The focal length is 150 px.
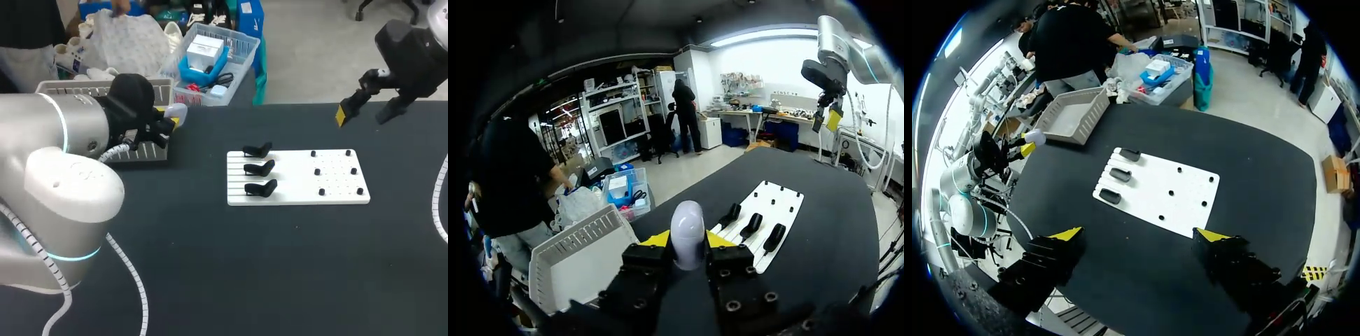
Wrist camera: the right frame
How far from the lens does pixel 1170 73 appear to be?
63.6 centimetres

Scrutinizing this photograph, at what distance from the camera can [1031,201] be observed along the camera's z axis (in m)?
0.483

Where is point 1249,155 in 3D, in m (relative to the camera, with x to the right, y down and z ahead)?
(0.297, -0.054, 0.314)

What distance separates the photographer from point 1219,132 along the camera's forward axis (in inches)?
14.29

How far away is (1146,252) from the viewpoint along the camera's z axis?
0.308 m

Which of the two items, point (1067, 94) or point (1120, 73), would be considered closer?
point (1067, 94)

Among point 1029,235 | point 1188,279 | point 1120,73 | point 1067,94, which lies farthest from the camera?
point 1120,73

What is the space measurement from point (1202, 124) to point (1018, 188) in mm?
824

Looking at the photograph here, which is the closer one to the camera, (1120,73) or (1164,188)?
(1164,188)

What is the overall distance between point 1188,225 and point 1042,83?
4.613 ft

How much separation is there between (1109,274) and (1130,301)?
0.304ft

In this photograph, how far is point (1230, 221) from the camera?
27.7 centimetres

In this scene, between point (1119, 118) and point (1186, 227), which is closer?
point (1186, 227)

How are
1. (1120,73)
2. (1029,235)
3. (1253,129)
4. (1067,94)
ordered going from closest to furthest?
(1253,129)
(1029,235)
(1067,94)
(1120,73)

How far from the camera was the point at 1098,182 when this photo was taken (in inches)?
16.01

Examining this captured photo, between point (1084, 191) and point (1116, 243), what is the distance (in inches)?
7.13

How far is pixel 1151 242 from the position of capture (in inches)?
12.40

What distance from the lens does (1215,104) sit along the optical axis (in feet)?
4.282

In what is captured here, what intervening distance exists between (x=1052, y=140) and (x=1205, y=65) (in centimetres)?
121.0

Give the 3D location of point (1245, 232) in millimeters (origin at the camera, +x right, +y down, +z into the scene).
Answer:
(244, 129, 256)

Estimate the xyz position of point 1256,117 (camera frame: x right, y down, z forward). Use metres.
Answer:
(1.247, -0.615, 1.108)

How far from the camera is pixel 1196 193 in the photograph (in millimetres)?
318

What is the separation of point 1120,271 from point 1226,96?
186.2cm
